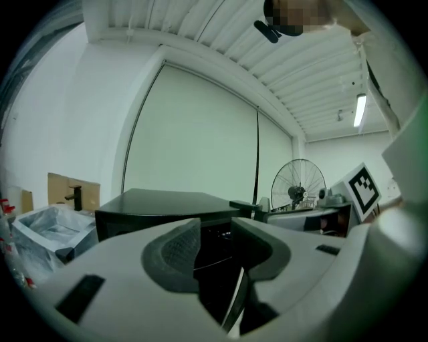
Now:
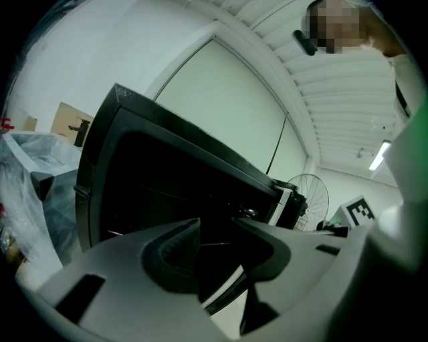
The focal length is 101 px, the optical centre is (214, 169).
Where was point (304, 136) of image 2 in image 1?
[281, 121]
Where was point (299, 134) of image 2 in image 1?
[276, 121]
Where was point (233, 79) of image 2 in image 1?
[194, 97]
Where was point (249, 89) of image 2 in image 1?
[213, 100]
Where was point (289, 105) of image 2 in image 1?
[256, 99]
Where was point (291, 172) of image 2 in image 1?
[281, 158]
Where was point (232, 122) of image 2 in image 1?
[207, 138]
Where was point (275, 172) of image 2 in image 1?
[265, 165]
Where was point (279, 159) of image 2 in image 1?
[265, 152]
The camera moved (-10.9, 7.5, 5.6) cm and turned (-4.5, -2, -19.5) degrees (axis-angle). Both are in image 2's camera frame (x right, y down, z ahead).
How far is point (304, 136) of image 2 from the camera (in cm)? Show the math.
Match in image 1: (281, 121)
Lens distortion: too large to triangulate
Depth: about 183.9 cm
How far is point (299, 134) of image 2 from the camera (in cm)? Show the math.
Match in image 1: (276, 121)
Lens distortion: too large to triangulate
Depth: about 184.2 cm
